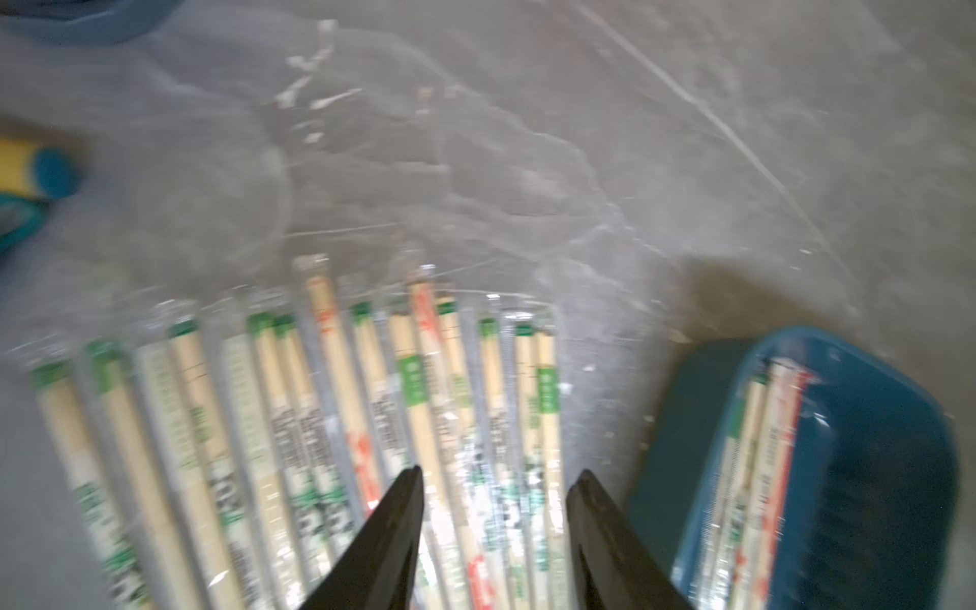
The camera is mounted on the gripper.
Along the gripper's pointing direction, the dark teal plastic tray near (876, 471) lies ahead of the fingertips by 10.0 centimeters.
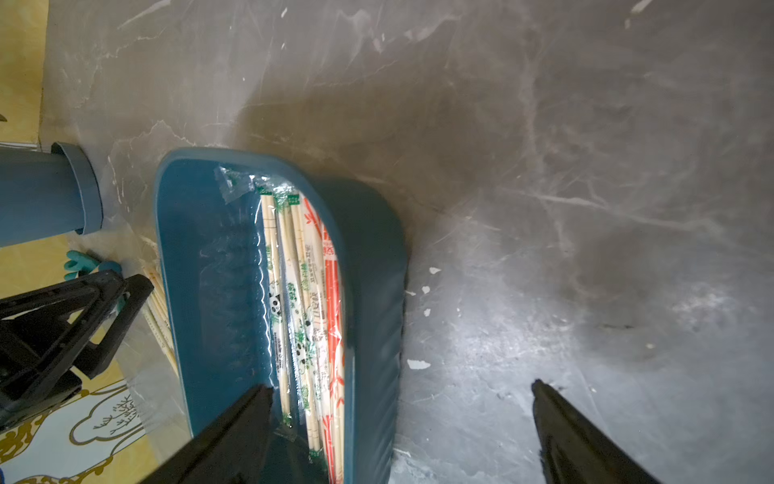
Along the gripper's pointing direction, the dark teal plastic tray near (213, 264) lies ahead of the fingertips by 10.6 centimeters.
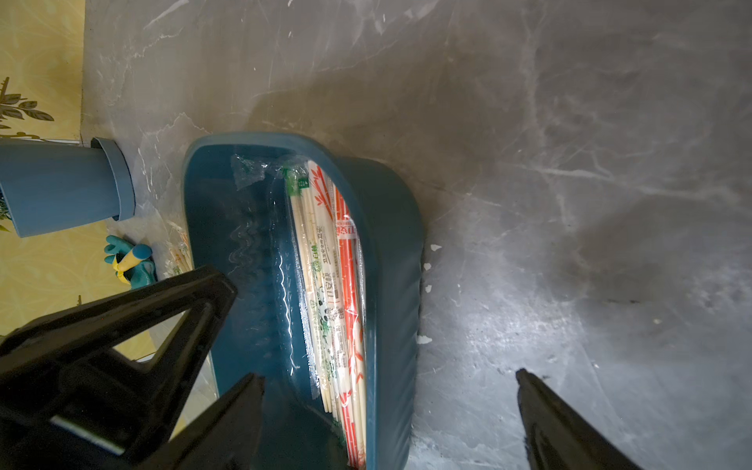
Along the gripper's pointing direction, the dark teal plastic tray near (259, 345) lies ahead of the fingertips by 10.9 centimeters.
